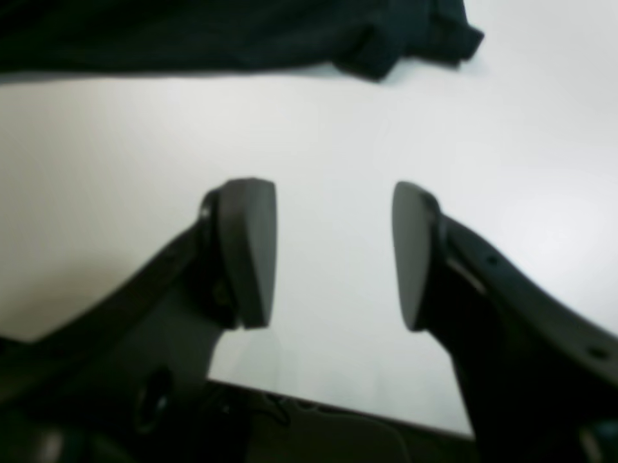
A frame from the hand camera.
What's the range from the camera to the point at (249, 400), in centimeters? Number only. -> 17.5
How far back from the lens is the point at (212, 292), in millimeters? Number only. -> 89
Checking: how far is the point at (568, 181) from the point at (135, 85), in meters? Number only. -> 0.263
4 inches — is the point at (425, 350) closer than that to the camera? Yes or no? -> no
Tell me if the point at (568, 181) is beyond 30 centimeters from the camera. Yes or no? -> no
